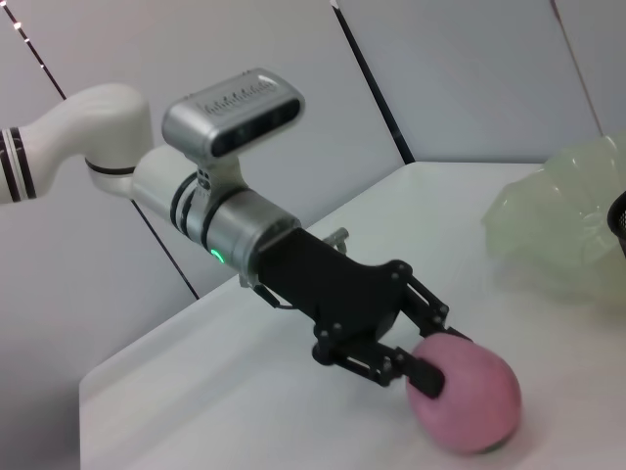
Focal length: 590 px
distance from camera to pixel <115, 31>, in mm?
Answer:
It's 799 mm away.
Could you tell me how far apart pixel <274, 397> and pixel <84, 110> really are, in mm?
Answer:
Around 288 mm.
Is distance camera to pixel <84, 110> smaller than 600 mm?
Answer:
yes
